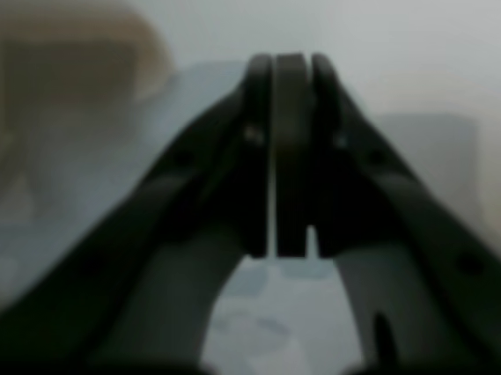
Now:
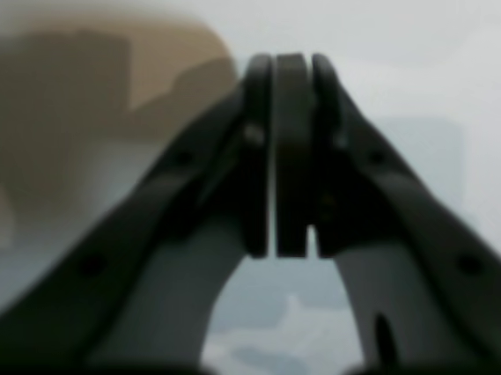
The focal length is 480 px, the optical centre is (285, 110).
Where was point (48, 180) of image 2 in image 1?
[67, 166]
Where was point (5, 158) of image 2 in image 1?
[29, 146]
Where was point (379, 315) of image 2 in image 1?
on the gripper
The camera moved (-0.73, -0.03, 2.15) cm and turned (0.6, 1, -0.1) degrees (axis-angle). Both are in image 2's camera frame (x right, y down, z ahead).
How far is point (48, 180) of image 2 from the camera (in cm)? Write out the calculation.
In image 1: (67, 166)
Lens distortion: small
Corrected for the turn = (67, 166) rotated by (-0.6, -1, 0.1) degrees = (56, 171)
Disparity in y = 171 - 180 = -9 px, too small to triangulate
Depth ≈ 16.2 cm
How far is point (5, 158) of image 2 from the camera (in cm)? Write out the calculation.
In image 1: (29, 146)
Lens distortion: small
Corrected for the turn = (29, 146) rotated by (-0.6, -1, 0.1) degrees = (18, 151)
Disparity in x = 18 - 5 = 13 px
Pixels from centre = 18 - 285 = -267 px
Depth = (focal length * move right - pixels from centre * move ahead) / disparity = (480 * (-0.73) - (-267) * 2.15) / 13 = (-350.4 - (-574.05)) / 13 = 223.65 / 13 = 17.2 cm
